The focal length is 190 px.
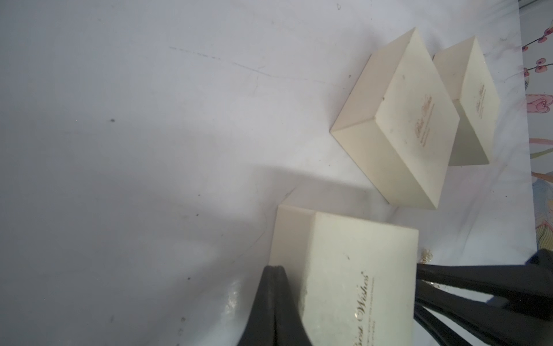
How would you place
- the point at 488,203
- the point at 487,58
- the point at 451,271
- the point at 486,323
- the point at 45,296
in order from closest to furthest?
1. the point at 45,296
2. the point at 486,323
3. the point at 451,271
4. the point at 488,203
5. the point at 487,58

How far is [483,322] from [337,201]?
0.324 ft

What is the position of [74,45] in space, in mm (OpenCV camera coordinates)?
(-81, -47, 78)

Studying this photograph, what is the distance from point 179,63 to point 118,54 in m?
0.024

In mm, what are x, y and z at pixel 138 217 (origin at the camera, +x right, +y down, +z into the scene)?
(-60, 20, 86)

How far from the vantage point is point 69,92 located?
0.077 m

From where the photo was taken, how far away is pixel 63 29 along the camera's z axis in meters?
0.077

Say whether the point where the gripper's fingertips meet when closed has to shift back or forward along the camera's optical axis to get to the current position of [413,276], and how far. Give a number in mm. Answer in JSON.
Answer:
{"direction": "forward", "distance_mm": 23}

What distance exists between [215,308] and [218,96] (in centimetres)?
10.4

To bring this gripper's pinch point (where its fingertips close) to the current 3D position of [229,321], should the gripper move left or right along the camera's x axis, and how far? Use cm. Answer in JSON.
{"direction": "left", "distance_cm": 2.4}

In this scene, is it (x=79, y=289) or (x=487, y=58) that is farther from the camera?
(x=487, y=58)

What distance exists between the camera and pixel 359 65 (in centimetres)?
16.3

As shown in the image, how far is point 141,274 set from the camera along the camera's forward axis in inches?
3.36

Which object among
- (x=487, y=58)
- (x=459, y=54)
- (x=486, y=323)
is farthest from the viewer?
(x=487, y=58)

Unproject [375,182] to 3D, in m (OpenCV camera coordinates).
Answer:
(0.083, 0.010, 0.159)

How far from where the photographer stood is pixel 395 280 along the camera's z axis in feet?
0.357

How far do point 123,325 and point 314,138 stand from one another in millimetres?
134

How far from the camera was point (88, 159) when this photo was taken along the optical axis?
0.078m

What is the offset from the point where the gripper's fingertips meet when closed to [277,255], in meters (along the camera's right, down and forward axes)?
(0.002, -0.006, 0.011)

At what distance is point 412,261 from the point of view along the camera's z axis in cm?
11.8

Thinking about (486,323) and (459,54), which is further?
(459,54)

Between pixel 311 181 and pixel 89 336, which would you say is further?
pixel 311 181

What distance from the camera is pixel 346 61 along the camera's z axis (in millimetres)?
155

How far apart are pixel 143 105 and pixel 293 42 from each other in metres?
0.100

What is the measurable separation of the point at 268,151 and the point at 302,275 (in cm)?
6.5

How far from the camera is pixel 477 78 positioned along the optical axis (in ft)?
0.660

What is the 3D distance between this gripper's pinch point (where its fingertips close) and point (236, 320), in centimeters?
3.4
